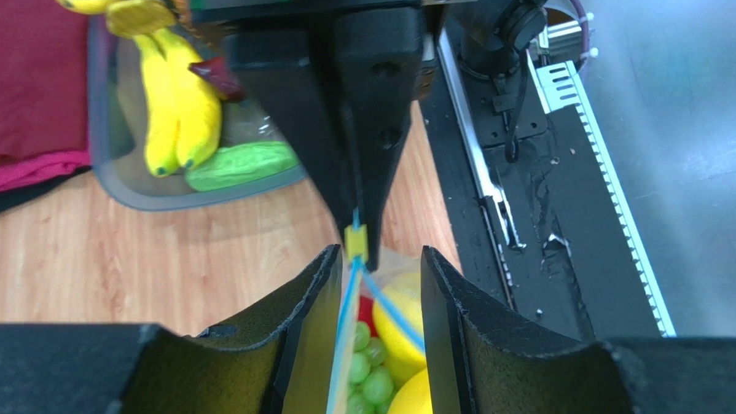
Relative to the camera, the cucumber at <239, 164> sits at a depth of 394 millimetres.
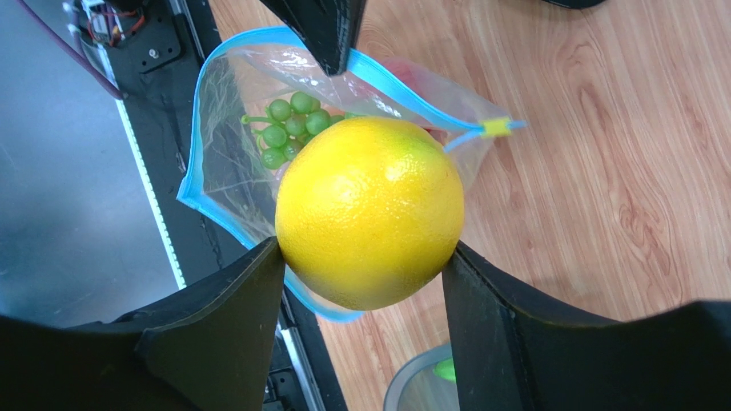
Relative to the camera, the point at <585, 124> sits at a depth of 375 millimetres.
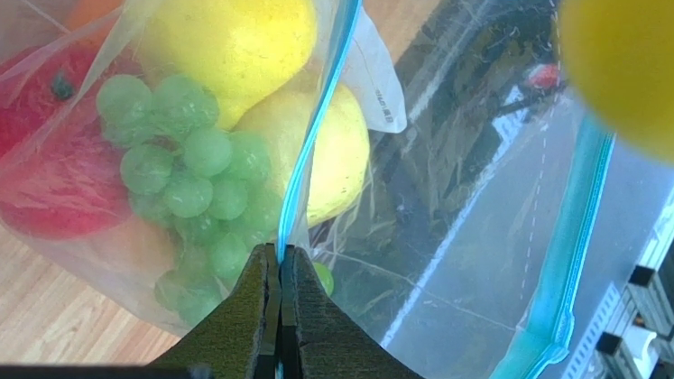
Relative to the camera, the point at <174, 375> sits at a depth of 33 millimetres.
